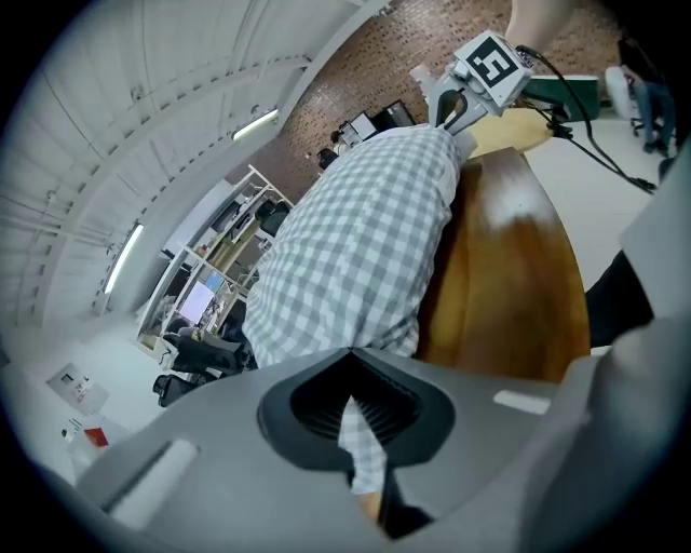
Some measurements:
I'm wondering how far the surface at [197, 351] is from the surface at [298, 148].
Looks like 419.0 cm.
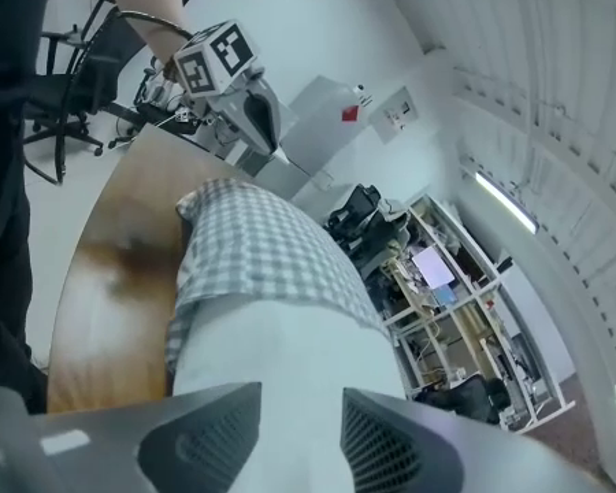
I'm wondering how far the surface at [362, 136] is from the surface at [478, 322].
Looks like 251.6 cm.
